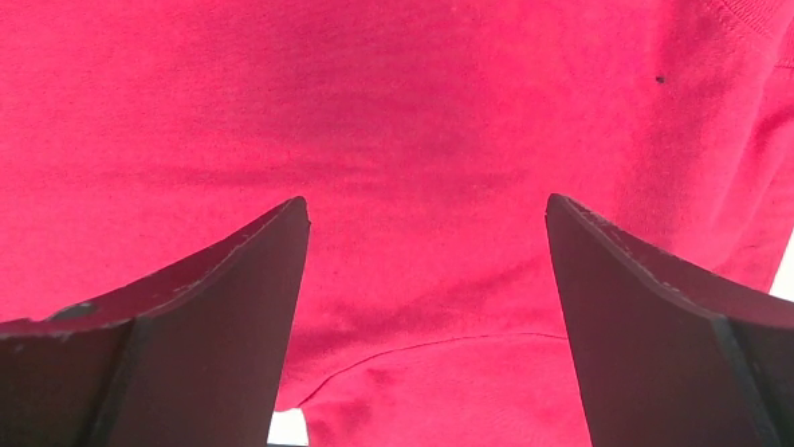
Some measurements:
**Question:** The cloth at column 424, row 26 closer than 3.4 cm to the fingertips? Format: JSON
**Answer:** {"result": false}

